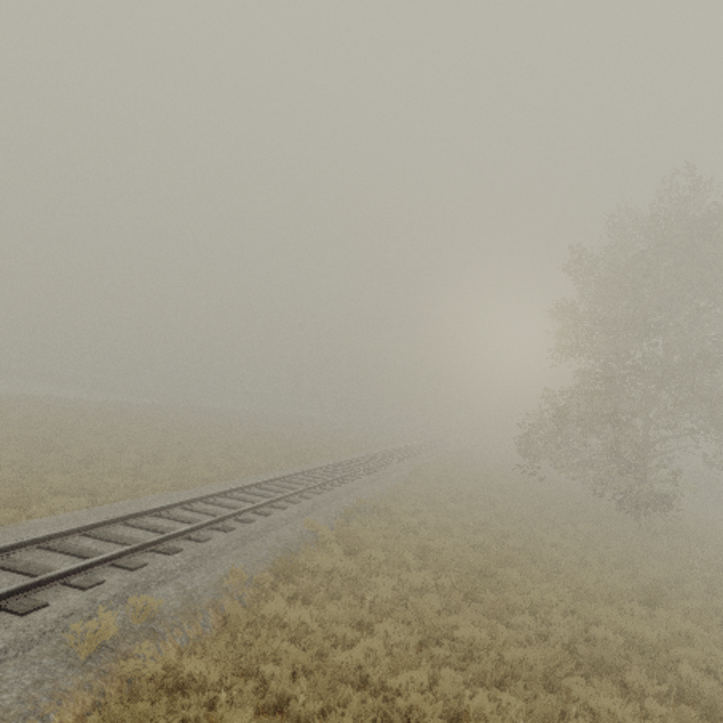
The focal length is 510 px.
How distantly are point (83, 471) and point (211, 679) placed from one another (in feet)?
45.6

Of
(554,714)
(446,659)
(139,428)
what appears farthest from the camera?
(139,428)

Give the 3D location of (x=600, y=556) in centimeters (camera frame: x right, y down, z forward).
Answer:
(846, 691, 1657)

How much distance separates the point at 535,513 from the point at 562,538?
251 inches

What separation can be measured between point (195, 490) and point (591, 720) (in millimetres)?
13670

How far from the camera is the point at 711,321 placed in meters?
27.9

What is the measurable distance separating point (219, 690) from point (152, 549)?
4420 millimetres

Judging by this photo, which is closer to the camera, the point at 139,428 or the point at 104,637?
the point at 104,637

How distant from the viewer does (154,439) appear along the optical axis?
2647 centimetres

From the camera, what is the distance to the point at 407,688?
689cm

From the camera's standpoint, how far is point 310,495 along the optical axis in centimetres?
1798

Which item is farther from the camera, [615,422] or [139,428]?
[139,428]

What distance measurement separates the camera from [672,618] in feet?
36.3

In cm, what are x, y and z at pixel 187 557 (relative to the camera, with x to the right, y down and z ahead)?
(-349, 406, 1045)

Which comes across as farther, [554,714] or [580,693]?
[580,693]

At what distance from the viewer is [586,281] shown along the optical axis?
28.0 metres

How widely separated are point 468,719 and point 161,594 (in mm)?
5496

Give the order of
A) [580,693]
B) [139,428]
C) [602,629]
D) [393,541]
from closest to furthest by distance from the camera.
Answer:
[580,693]
[602,629]
[393,541]
[139,428]

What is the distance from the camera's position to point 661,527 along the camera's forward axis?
2461cm

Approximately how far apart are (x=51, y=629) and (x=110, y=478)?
11496 millimetres

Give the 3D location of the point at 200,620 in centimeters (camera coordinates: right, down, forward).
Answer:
(-265, 435, 840)

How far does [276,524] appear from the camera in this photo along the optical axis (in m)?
14.1
